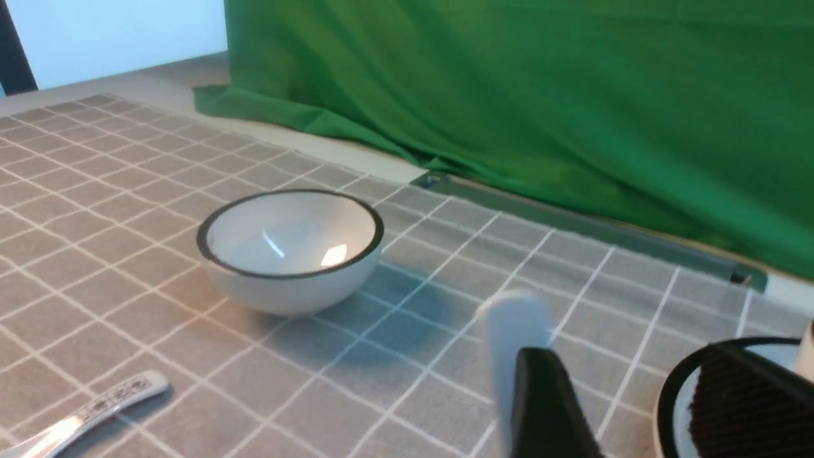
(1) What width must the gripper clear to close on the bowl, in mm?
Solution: 103 mm
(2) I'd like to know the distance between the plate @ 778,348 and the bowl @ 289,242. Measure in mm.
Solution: 304 mm
